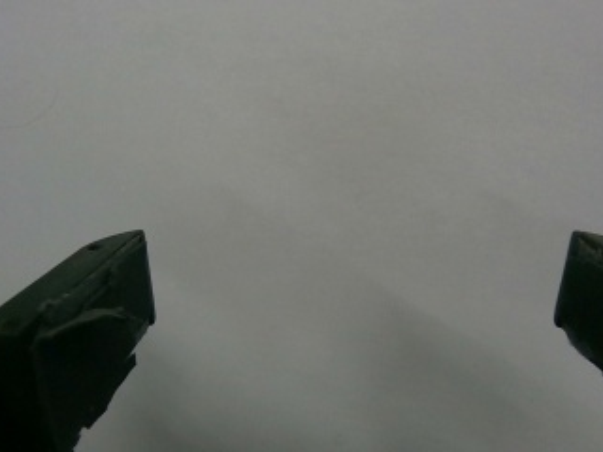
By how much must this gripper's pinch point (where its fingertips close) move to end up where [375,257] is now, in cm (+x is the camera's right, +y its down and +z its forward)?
(1.5, 0.3, 3.8)

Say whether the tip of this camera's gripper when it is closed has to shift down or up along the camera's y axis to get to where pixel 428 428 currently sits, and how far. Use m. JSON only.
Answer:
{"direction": "down", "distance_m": 0.056}

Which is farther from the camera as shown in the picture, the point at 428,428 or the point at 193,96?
the point at 193,96

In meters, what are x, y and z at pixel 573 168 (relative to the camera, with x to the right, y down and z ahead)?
(0.107, -0.023, 0.157)

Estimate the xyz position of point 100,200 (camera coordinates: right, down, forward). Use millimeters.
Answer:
(-81, -10, 167)

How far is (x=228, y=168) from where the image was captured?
0.548ft

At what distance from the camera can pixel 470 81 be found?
0.174 m

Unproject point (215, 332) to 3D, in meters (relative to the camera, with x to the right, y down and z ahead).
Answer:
(-0.030, 0.037, 0.145)

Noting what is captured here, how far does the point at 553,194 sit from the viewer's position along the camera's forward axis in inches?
6.03

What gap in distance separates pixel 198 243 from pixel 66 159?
7.2 centimetres

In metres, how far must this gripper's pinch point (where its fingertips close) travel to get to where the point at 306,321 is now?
0.041

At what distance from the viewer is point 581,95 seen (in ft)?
0.551

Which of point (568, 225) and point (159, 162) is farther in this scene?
point (159, 162)

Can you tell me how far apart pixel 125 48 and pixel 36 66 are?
0.043 m

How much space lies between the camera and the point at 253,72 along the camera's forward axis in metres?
0.184

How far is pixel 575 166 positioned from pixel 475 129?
0.134ft

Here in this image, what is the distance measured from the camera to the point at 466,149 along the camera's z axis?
162 mm

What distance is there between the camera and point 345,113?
0.566 feet

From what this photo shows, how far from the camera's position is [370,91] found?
0.176m

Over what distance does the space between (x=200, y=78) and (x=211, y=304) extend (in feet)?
0.335

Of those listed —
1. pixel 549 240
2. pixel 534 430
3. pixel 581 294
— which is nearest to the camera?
pixel 581 294

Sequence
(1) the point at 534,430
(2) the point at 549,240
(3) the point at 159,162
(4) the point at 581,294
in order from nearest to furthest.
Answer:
(4) the point at 581,294
(1) the point at 534,430
(2) the point at 549,240
(3) the point at 159,162

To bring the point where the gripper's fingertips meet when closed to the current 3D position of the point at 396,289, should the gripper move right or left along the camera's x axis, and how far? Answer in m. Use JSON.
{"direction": "right", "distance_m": 0.022}

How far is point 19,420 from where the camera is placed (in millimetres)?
59

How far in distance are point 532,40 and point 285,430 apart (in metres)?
0.191

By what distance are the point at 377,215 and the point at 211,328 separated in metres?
0.073

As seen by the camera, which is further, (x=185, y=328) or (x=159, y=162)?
(x=159, y=162)
